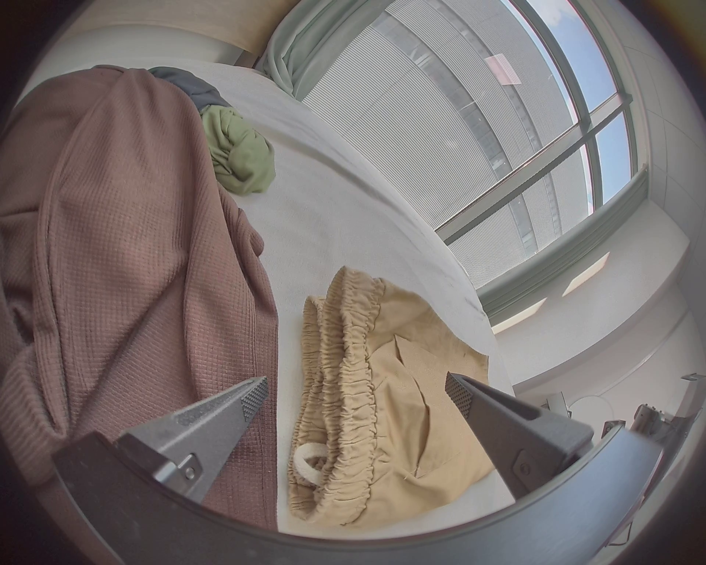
Can you tell me whether the surface at 277,183 or the surface at 349,287 is closer to the camera?
Answer: the surface at 349,287
Estimate the camera's range to the surface at 447,195. Give it in metres. No need to be exact.
Answer: 1.19 m
Is distance camera to the surface at 295,310 smaller than 0.3 m?
Answer: yes
Find the depth of the surface at 473,219. Give it in metres. No need to be exact.
Answer: 1.18 m
Is the surface at 254,230 set back farther from the camera than the surface at 183,263?
Answer: yes
